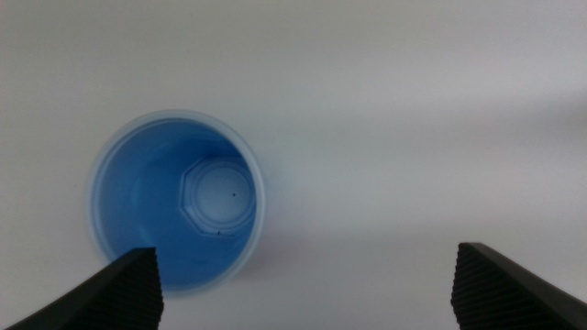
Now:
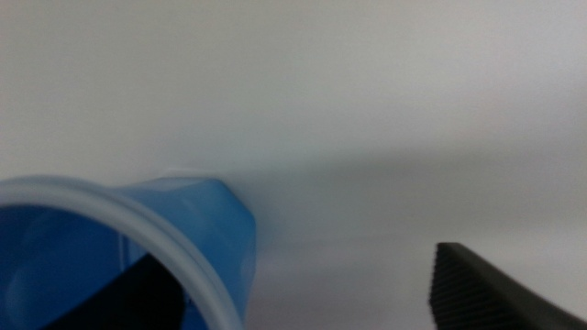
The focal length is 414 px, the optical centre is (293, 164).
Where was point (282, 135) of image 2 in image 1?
[286, 128]
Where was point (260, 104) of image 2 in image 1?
[273, 108]
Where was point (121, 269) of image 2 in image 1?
[176, 209]
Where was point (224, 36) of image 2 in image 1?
[254, 66]
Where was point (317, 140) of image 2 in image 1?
[308, 132]
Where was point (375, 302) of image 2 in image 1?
[340, 237]
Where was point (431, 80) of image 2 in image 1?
[377, 99]
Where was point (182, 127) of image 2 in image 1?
[222, 121]
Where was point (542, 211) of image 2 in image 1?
[441, 180]
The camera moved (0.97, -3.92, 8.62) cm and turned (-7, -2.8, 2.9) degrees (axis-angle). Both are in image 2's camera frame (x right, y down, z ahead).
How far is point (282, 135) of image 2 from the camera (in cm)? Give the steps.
In image 1: (286, 128)
Lens distortion: small
Without the rotation = (286, 128) rotated by (7, 2.8, -2.9) degrees = (303, 76)
Shift in y = 76 - 135 = -59 px
Pixels from centre = 76 - 164 = -88 px
Depth = (focal length * move down - pixels from centre * move ahead) / shift = (414 * (-3.92) - (-88) * 8.62) / (-59) = (-1622.88 - (-758.56)) / (-59) = -864.32 / (-59) = 14.6 cm
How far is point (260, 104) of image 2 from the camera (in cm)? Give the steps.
In image 1: (273, 108)
Lens distortion: small
Without the rotation = (273, 108) rotated by (7, 2.8, -2.9) degrees = (289, 56)
Shift in y = 56 - 104 = -48 px
Pixels from centre = 56 - 164 = -108 px
Depth = (focal length * move down - pixels from centre * move ahead) / shift = (414 * (-3.92) - (-108) * 8.62) / (-48) = (-1622.88 - (-930.96)) / (-48) = -691.92 / (-48) = 14.4 cm
